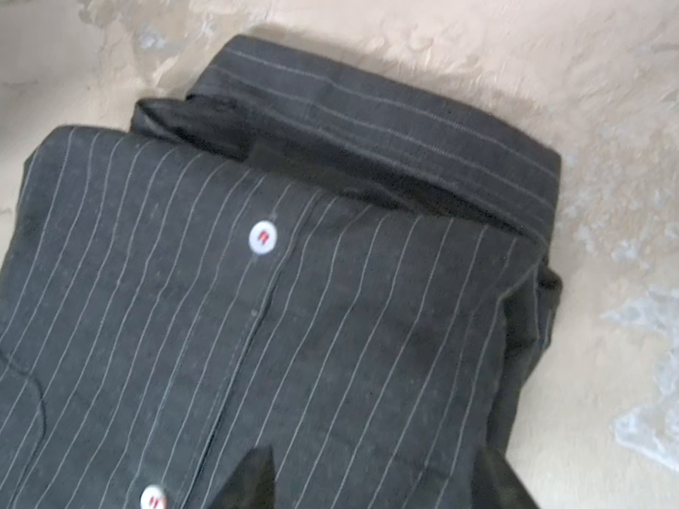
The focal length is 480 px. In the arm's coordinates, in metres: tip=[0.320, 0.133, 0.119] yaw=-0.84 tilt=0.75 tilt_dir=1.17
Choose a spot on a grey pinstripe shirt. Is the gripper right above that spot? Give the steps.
Grey pinstripe shirt: at (166, 347)
Spot straight below the gripper: (439, 418)
Error right in the picture ~ -0.107 m
Error up in the picture ~ 0.019 m
Picture right, in the arm's axes = (cos(yaw), sin(yaw)) = (cos(-0.84), sin(-0.84)) = (0.667, -0.745)
Picture up, in the arm's axes = (-sin(yaw), cos(yaw)) = (0.745, 0.667)
Move = error right * picture right + error up * picture up = -0.107 * (0.667, -0.745) + 0.019 * (0.745, 0.667) = (-0.057, 0.092) m
New position = tip + move = (0.320, 0.133) + (-0.057, 0.092) = (0.263, 0.225) m
Length of the move = sqrt((-0.057)**2 + 0.092**2) = 0.108 m
Lined up (within 0.02 m)? 0.108 >= 0.02, so no
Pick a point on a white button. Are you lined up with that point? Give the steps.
White button: at (265, 232)
Spot straight below the gripper: (439, 418)
Error right in the picture ~ -0.065 m
Error up in the picture ~ 0.059 m
Picture right, in the arm's axes = (cos(yaw), sin(yaw)) = (cos(-0.84), sin(-0.84)) = (0.667, -0.745)
Picture up, in the arm's axes = (-sin(yaw), cos(yaw)) = (0.745, 0.667)
Move = error right * picture right + error up * picture up = -0.065 * (0.667, -0.745) + 0.059 * (0.745, 0.667) = (0.001, 0.088) m
New position = tip + move = (0.320, 0.133) + (0.001, 0.088) = (0.321, 0.221) m
Length of the move = sqrt(0.001**2 + 0.088**2) = 0.088 m
Lined up (within 0.02 m)? 0.088 >= 0.02, so no
